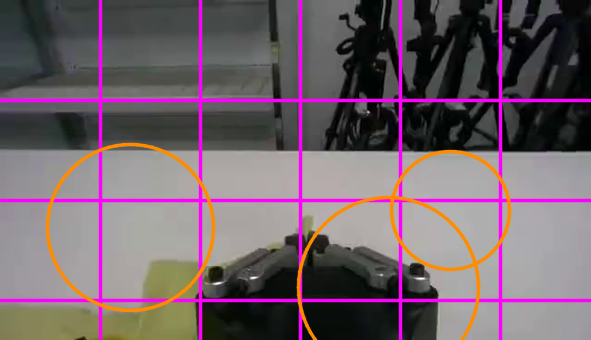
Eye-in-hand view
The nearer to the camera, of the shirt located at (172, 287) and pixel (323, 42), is the shirt located at (172, 287).
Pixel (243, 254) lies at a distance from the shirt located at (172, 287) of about 54 mm.
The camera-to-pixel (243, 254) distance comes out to 236 mm.
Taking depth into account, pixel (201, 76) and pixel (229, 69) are 107 mm apart.
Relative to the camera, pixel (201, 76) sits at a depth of 1016 mm.
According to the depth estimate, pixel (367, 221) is 267 mm from the camera.
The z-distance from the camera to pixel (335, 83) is 1261 mm.
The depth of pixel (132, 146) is 1293 mm.
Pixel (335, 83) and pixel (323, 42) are 167 mm apart.
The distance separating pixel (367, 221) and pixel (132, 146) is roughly 1292 mm.
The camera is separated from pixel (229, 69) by 1075 mm.
